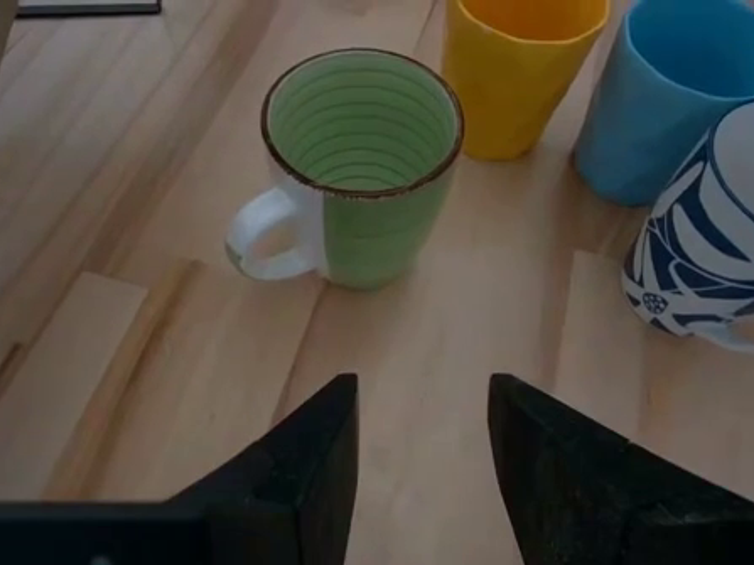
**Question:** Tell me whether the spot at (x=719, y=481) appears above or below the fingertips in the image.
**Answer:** below

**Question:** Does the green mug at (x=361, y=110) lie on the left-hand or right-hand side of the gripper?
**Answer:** left

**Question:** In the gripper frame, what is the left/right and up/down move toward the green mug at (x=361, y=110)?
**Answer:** left: 0.020 meters, then up: 0.056 meters

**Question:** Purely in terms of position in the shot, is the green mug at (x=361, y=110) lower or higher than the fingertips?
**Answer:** higher

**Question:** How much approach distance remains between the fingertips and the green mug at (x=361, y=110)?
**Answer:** 0.189 meters

